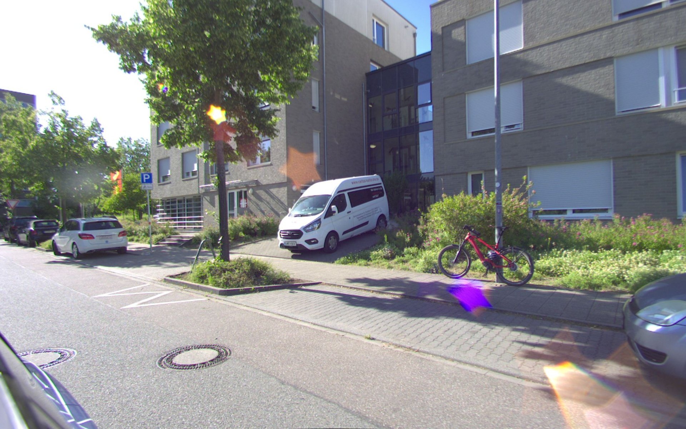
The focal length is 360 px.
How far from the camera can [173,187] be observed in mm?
25717

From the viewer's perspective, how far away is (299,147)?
18546 mm

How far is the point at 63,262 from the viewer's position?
13142 millimetres

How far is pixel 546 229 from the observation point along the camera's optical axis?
1096 cm

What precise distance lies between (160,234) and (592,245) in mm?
18900

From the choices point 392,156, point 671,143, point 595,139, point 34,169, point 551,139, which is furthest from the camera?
point 392,156

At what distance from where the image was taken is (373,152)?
1049 inches

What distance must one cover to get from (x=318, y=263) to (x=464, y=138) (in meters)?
7.92

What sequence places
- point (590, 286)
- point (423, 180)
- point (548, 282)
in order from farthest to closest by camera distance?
1. point (423, 180)
2. point (548, 282)
3. point (590, 286)

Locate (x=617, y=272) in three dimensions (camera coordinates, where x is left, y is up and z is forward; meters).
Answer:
(-5.40, -1.11, 6.88)

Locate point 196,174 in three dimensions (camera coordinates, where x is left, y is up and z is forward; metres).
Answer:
(9.62, 2.55, 24.24)

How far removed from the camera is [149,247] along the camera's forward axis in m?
17.4

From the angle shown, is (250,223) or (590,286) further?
(250,223)

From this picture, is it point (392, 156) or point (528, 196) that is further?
point (392, 156)

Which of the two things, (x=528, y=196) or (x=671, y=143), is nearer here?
(x=671, y=143)

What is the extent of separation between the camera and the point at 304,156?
1886 cm

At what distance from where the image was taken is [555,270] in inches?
307

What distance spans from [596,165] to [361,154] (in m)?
13.4

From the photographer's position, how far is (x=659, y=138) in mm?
10336

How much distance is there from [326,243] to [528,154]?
25.3 ft

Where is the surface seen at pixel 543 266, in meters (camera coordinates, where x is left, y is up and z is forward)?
(-4.56, -1.14, 7.88)

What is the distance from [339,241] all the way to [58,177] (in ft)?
45.4

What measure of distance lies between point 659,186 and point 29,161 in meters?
23.6
